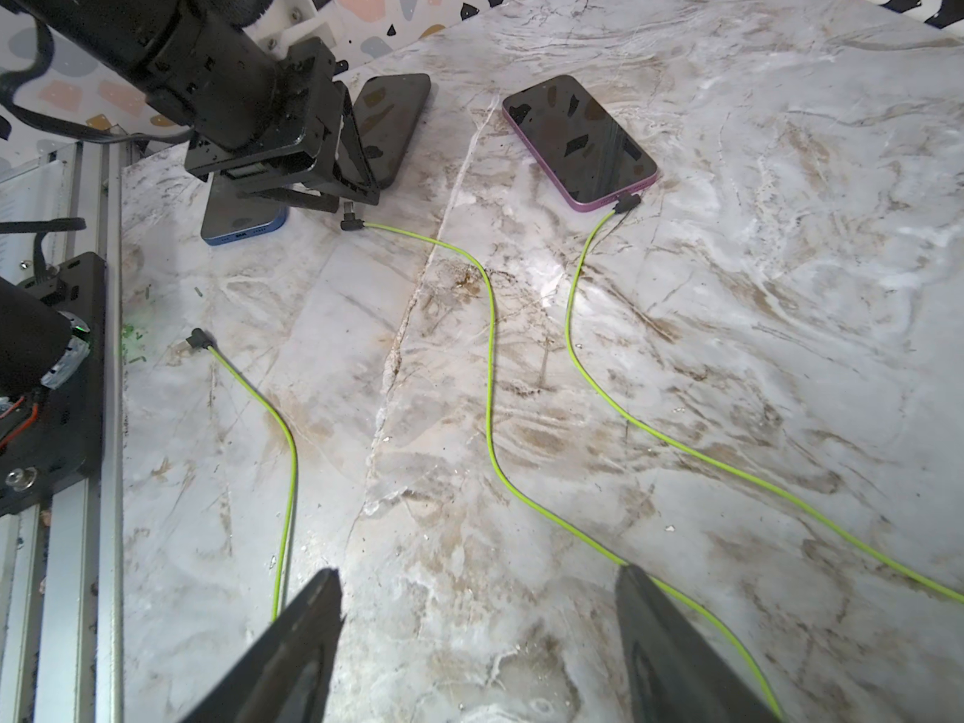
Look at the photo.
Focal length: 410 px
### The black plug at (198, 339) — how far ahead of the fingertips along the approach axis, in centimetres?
Something like 19.6 cm.

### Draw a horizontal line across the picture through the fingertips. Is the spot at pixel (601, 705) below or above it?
The spot at pixel (601, 705) appears below the fingertips in the picture.

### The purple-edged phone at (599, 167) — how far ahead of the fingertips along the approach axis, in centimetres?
Something like 27.7 cm.

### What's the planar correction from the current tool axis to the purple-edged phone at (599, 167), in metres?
It's 0.088 m to the right and 0.069 m up in the gripper's frame.

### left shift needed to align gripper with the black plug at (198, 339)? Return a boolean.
True

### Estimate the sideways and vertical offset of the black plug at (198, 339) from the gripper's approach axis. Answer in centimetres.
In the gripper frame, pointing the fingers straight at the black plug at (198, 339) calls for a shift of 19.9 cm to the left and 3.0 cm down.

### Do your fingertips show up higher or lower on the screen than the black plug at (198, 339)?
The fingertips are lower in the shot.

